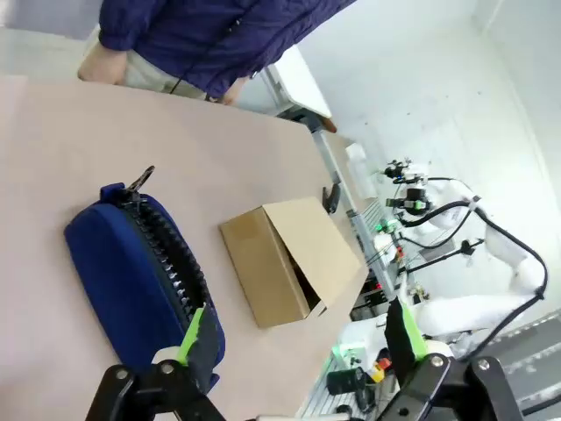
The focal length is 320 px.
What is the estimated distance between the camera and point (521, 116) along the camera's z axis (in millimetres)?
2625

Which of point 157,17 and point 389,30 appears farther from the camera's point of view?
point 389,30

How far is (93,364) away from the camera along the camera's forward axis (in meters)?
0.25

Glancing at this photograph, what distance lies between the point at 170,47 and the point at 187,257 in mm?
432

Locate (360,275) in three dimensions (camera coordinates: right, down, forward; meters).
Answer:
(0.270, 0.204, 1.040)

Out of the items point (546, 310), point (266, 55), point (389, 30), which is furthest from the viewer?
point (546, 310)

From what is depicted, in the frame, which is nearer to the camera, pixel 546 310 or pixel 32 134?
pixel 32 134

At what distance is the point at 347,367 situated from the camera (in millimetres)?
965

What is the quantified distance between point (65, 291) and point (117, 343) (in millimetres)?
74

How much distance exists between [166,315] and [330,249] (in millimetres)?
398

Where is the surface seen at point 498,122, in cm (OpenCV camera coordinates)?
(234.2, -100.0, 276.0)

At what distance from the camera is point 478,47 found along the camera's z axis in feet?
8.69

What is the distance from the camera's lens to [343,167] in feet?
6.65

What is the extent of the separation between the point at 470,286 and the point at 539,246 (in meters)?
0.98

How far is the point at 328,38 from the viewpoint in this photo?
7.499 feet

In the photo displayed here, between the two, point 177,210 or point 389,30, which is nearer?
point 177,210

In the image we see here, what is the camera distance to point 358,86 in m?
3.28

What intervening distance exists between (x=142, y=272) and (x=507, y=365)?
375.6 cm

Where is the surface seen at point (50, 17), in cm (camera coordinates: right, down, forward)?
(-112.8, -96.6, 103.4)

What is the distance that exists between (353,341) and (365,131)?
111.69 inches

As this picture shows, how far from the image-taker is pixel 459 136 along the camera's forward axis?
2.97 metres

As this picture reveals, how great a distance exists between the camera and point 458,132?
2962 mm

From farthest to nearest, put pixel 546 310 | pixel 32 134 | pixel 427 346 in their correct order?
pixel 546 310, pixel 32 134, pixel 427 346
